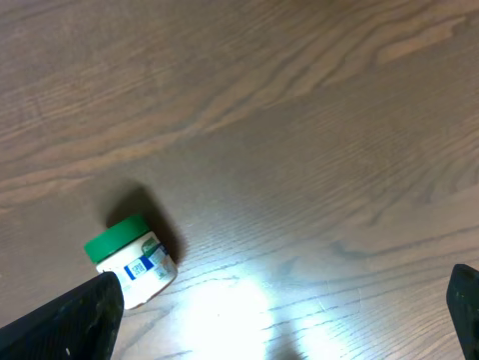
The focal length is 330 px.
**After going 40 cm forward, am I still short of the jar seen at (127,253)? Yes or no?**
no

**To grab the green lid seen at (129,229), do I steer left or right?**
left

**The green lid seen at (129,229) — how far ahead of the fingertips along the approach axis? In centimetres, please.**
21.3 cm

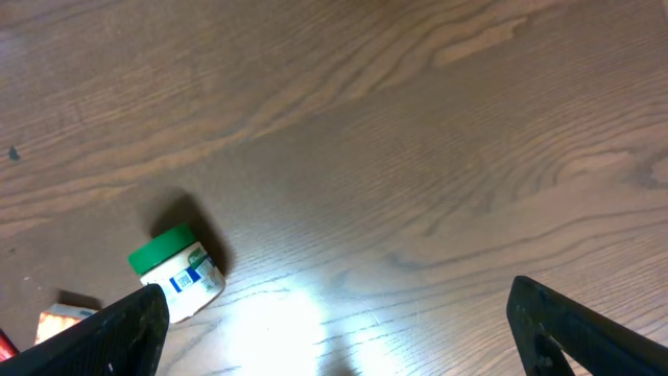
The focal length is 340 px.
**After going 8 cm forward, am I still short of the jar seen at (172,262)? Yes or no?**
yes

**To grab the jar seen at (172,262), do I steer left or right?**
left

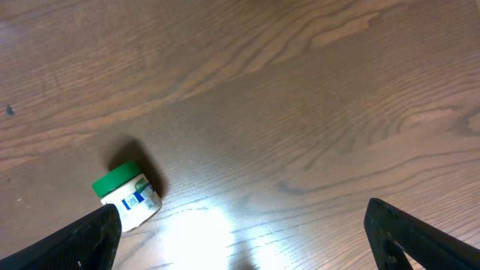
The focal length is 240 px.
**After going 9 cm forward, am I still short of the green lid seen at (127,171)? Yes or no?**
yes

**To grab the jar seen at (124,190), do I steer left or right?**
left

